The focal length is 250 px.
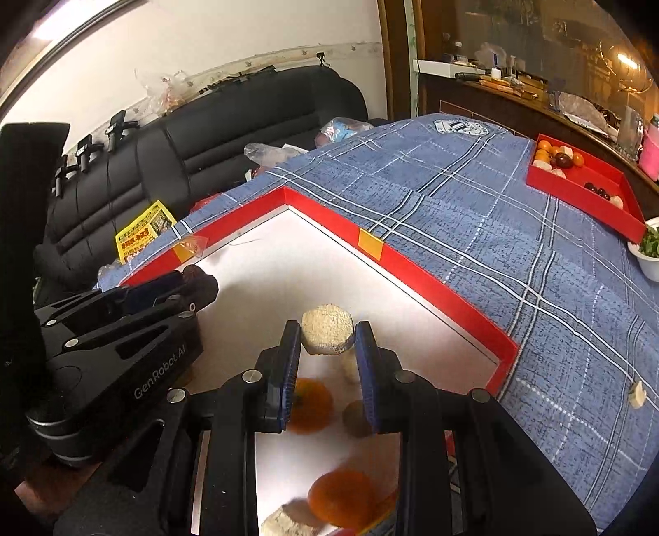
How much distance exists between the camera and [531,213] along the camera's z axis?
230 mm

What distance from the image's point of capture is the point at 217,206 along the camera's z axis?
28.9cm

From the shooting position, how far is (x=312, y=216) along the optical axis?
24.3 cm

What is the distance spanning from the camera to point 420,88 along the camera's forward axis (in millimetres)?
856

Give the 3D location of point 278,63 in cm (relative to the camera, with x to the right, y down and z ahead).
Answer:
(-23.4, -101.5, 93.1)

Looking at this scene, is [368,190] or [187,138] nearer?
[368,190]

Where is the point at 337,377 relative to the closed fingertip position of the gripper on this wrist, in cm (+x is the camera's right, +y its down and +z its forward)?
(0.6, 3.1, 1.8)

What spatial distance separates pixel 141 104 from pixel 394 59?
122.9cm

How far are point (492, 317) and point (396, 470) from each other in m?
0.13

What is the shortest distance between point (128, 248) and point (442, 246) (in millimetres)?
858

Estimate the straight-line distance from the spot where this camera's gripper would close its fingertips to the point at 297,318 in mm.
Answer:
54

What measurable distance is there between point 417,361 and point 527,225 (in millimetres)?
215

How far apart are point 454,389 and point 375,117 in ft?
4.88

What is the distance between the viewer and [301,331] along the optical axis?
0.12 meters

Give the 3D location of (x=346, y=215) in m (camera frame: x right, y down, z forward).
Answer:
(0.021, -0.056, 0.259)

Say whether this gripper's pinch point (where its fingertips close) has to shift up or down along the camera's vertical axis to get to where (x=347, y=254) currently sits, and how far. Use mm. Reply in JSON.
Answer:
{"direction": "up", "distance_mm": 49}

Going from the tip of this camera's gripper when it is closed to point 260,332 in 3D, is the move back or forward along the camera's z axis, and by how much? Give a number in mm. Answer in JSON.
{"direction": "forward", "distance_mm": 45}

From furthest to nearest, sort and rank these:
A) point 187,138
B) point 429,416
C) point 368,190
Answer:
point 187,138 > point 368,190 > point 429,416

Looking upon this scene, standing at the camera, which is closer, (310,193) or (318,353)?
(318,353)

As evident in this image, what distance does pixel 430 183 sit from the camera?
0.925 feet

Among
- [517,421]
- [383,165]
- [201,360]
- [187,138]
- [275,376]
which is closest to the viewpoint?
[275,376]

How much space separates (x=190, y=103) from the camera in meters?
0.81

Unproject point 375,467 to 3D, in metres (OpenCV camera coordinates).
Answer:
(0.028, 0.110, 0.107)

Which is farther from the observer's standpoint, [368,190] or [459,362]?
[368,190]

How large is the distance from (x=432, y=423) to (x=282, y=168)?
34.8 centimetres

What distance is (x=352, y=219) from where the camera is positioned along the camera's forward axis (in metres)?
0.25

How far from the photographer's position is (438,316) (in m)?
0.16
